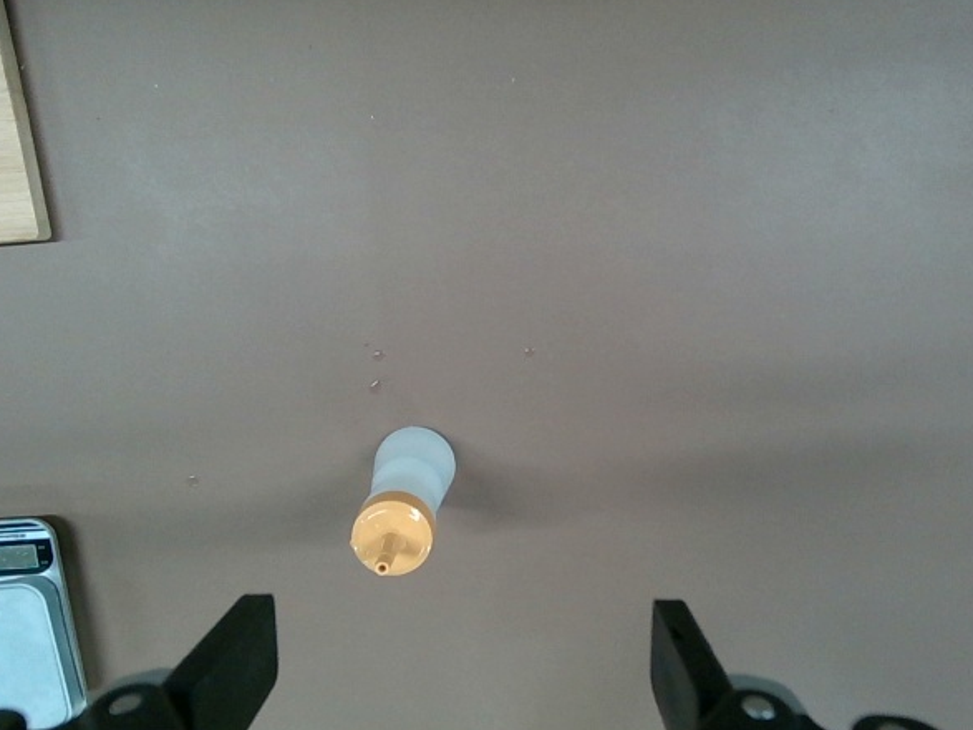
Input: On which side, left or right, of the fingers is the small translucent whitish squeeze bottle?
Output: left
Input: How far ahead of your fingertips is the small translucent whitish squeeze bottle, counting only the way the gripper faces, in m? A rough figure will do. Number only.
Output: 0.30
